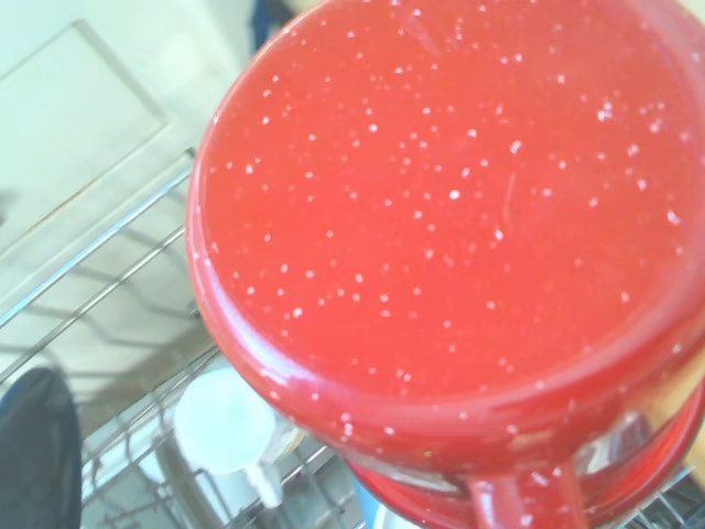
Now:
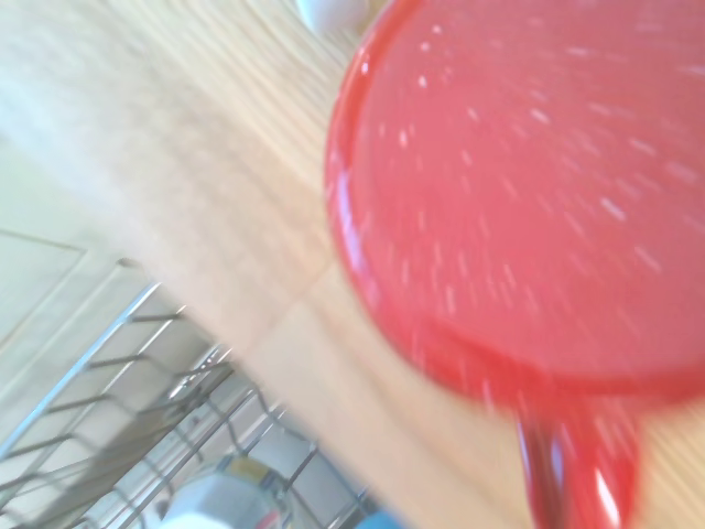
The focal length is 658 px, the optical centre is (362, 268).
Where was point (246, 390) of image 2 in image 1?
hidden
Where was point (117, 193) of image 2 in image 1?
out of view
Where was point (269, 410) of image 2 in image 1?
hidden
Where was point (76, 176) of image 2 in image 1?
out of view
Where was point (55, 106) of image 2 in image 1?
out of view
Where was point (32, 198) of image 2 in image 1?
[138, 47]
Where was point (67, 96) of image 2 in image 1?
out of view
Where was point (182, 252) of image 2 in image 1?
out of view
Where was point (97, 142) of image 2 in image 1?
out of view
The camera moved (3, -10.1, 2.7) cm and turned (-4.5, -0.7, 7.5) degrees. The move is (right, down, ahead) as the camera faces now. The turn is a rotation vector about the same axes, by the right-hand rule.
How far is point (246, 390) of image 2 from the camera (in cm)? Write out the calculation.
Match in image 1: hidden, so can't triangulate
Depth ≈ 49.0 cm
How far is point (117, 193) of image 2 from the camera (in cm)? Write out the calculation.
Match in image 1: out of view, so can't triangulate
Depth ≈ 18.2 cm
